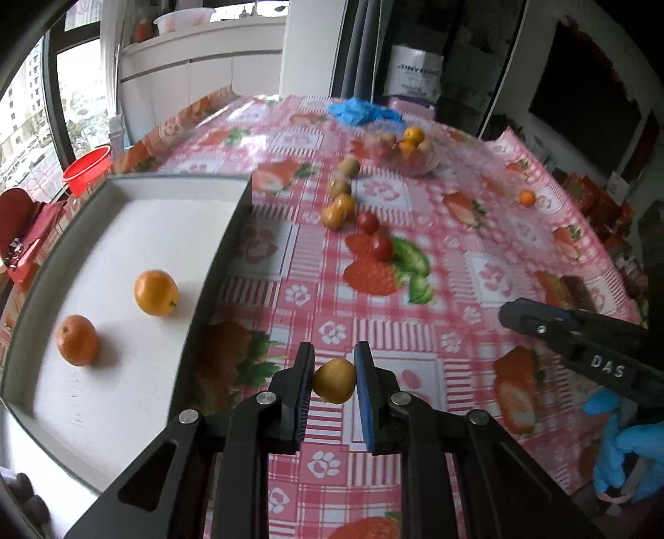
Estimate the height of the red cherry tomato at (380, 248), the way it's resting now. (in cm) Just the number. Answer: 1.8
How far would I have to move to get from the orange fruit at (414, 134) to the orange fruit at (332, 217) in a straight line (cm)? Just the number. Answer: 23.6
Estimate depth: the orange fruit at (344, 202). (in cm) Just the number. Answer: 24.7
